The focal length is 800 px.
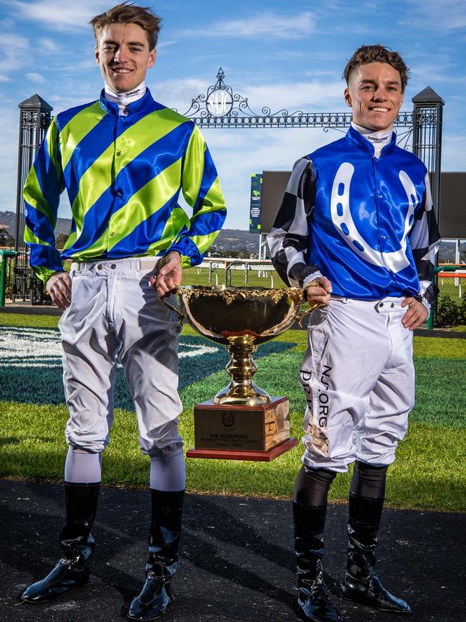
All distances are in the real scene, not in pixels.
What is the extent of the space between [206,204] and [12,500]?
2144mm

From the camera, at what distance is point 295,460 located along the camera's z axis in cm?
532

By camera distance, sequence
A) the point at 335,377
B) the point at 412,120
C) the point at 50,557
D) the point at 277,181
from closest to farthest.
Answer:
1. the point at 335,377
2. the point at 50,557
3. the point at 412,120
4. the point at 277,181

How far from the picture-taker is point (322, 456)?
2.88 m

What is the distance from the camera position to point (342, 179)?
293 cm

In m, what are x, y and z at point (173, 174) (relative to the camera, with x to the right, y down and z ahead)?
(-0.23, -0.52, 3.03)

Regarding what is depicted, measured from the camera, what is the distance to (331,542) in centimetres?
372

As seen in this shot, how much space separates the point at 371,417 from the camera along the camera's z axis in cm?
304

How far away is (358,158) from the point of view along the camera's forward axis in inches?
117

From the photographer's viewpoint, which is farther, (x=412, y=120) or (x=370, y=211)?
(x=412, y=120)

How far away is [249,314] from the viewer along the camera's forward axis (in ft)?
9.07

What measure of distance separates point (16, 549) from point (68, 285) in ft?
4.25

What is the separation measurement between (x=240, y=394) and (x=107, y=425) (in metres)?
0.59

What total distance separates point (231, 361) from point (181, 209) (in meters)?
0.64

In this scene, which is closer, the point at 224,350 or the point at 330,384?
the point at 330,384

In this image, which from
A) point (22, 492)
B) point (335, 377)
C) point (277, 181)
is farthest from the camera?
point (277, 181)

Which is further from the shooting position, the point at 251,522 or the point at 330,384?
the point at 251,522

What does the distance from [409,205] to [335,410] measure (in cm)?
82

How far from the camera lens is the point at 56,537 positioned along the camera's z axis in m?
3.72

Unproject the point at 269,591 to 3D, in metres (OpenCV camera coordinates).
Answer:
(0.15, 1.10, 3.13)

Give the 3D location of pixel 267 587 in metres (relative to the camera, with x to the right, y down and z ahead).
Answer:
(0.14, 1.10, 3.17)

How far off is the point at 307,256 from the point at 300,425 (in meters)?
3.54

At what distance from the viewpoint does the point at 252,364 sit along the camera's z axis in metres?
2.97
